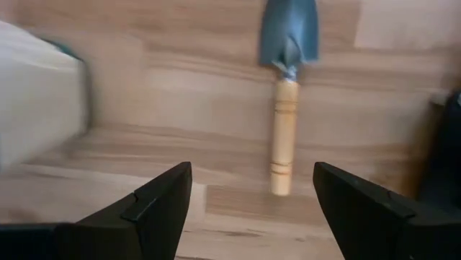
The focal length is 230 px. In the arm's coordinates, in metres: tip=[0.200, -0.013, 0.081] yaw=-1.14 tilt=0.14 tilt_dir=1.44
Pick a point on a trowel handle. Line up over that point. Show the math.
Trowel handle: pixel (285, 111)
Going straight down, the gripper lands at: (260, 120)
Gap right in the picture ≈ 0.021 m
Gap up in the picture ≈ 0.009 m
Picture right, in the arm's axes = (cos(yaw), sin(yaw)) = (cos(-1.14), sin(-1.14)) = (0.418, -0.909)
Picture up, in the arm's axes = (-sin(yaw), cos(yaw)) = (0.909, 0.418)
Move = gap right × picture right + gap up × picture up = 0.021 × (0.418, -0.909) + 0.009 × (0.909, 0.418) = (0.017, -0.015) m
Target = tip + move = (0.200, -0.013) + (0.017, -0.015) = (0.217, -0.028) m
Length of the move = √(0.017² + (-0.015)²) = 0.023 m
Lined up to begin with (within 0.02 m)? 0.023 ≥ 0.02, so no
